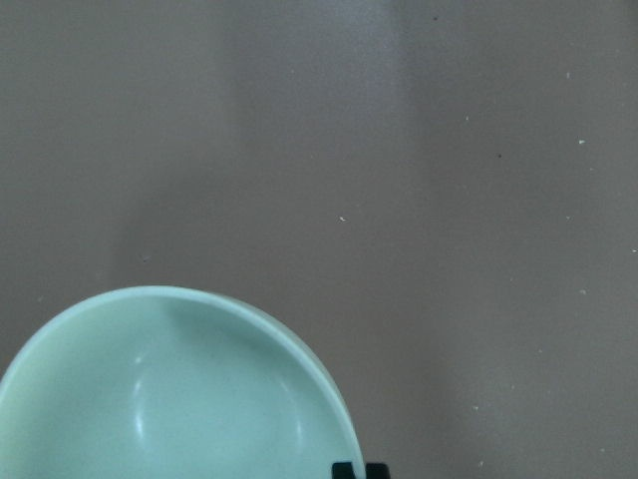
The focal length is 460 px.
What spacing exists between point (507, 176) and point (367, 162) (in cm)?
7.7

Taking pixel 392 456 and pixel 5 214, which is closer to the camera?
pixel 392 456

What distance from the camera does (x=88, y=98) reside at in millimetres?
289

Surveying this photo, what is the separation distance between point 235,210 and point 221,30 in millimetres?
108

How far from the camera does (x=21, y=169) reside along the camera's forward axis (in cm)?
29.6

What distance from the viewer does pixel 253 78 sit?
0.896 ft

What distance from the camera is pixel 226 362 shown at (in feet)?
0.654

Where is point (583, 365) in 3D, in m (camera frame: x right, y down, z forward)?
(0.142, 0.069, 0.248)

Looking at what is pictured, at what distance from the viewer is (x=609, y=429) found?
24.6cm

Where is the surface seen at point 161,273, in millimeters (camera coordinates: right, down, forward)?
(-97, 22, 283)

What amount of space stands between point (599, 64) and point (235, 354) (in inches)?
9.41

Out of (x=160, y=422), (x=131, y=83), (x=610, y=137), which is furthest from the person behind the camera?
(x=131, y=83)

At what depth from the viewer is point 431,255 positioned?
25.9 centimetres

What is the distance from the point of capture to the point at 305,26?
0.268 m

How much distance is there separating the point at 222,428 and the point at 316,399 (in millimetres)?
43

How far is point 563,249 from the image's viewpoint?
0.249 meters

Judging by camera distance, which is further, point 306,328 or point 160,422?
point 306,328

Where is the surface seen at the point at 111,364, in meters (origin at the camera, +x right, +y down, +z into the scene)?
(-0.086, 0.052, 0.189)

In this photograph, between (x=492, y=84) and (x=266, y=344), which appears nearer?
(x=266, y=344)

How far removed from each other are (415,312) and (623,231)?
118 millimetres

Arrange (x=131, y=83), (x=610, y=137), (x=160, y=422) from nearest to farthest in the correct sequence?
(x=160, y=422) → (x=610, y=137) → (x=131, y=83)

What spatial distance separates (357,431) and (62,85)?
0.280 meters

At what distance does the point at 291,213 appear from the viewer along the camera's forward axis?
0.271m
